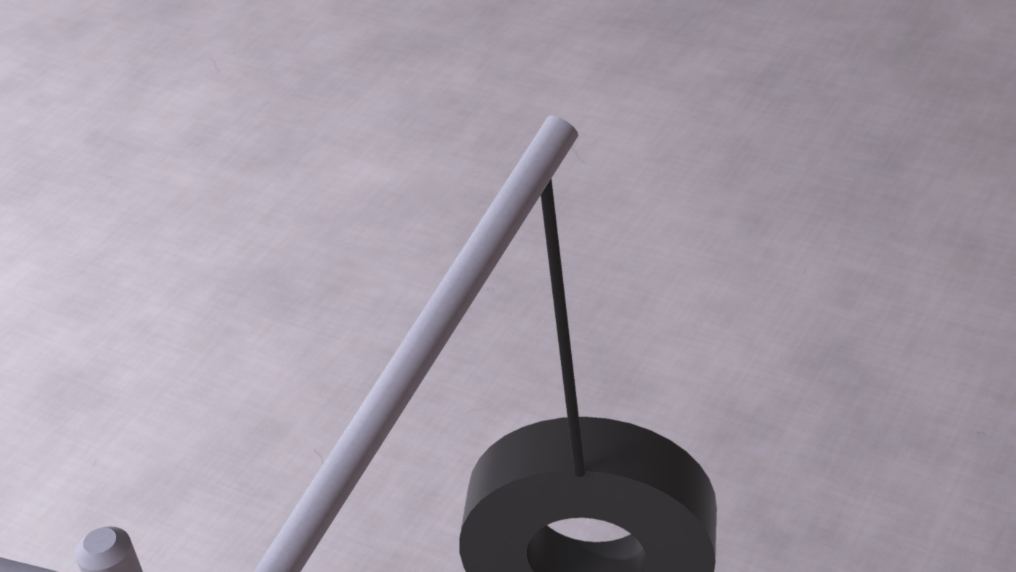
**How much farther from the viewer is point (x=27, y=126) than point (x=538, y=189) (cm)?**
64.7 centimeters

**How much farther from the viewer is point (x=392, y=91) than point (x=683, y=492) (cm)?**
55.6 centimeters

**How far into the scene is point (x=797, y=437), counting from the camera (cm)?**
75.7 centimeters

